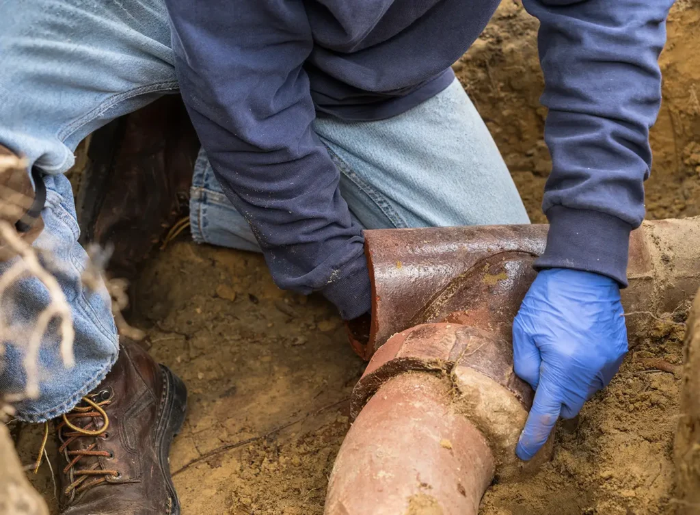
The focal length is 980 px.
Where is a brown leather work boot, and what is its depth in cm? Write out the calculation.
Location: (137, 181)
Edges: (109, 269), (171, 94)
Size in pixels = sqrt((171 - 109)^2 + (269 - 94)^2) = 186 px
Actual size ≈ 22.3 cm
Depth = focal length * actual size / size in pixels = 980 * 22.3 / 186 = 117.5 cm
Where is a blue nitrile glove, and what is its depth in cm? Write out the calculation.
Location: (566, 347)
Edges: (528, 459), (587, 273)
Size in pixels = sqrt((587 - 528)^2 + (459 - 273)^2) = 195 px
Actual size ≈ 17.7 cm
Depth = focal length * actual size / size in pixels = 980 * 17.7 / 195 = 89.0 cm
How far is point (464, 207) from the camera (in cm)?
112.2
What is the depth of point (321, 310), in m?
1.232
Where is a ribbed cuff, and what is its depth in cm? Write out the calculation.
Location: (586, 242)
Edges: (548, 233), (628, 253)
Size in pixels = sqrt((628 - 548)^2 + (253 - 233)^2) = 82 px
Actual size ≈ 7.5 cm
Depth = focal length * actual size / size in pixels = 980 * 7.5 / 82 = 89.6 cm
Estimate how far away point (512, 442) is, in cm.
84.9
